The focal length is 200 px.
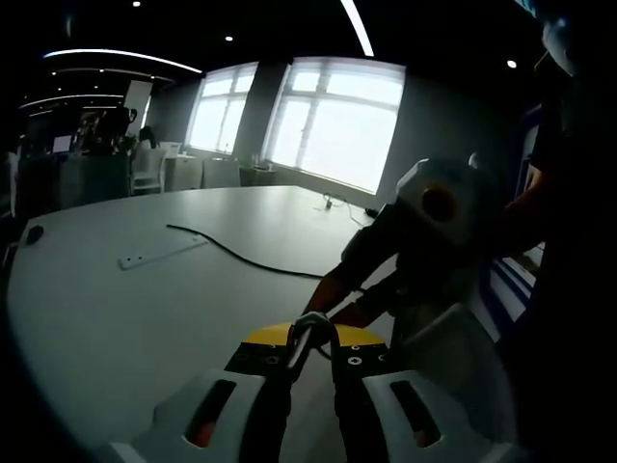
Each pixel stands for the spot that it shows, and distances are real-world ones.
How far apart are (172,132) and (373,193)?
214.73 inches

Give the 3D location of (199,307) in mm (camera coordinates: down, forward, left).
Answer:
(145, 336, 221)

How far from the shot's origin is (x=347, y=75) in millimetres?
2205

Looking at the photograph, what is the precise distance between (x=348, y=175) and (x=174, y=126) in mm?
4975

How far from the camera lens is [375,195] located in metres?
2.30

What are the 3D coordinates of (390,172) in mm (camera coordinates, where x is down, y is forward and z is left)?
(-705, 2155, -911)

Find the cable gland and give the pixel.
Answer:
[310,331]

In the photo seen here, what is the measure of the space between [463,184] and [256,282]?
46.2cm

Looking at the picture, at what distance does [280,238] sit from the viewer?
2.496 feet

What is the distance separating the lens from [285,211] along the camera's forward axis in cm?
114.9

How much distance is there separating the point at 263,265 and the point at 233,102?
4.00 m

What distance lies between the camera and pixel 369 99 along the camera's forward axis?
215.8cm

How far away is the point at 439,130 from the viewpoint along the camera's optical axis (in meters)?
1.78

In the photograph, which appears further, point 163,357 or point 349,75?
point 349,75

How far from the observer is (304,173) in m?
2.70

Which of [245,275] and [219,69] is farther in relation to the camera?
[219,69]

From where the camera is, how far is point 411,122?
191.8cm

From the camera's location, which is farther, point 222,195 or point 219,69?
point 219,69
